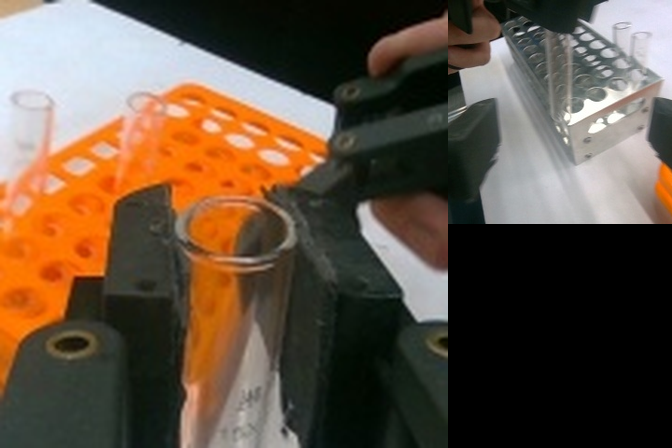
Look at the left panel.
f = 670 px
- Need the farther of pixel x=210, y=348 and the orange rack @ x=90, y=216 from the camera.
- The orange rack @ x=90, y=216
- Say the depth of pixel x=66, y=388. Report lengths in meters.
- 0.065 meters
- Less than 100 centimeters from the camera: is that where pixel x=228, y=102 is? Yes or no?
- Yes
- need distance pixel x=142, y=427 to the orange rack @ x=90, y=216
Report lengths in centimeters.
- 22.5 centimeters
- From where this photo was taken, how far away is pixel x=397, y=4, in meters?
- 1.093 meters
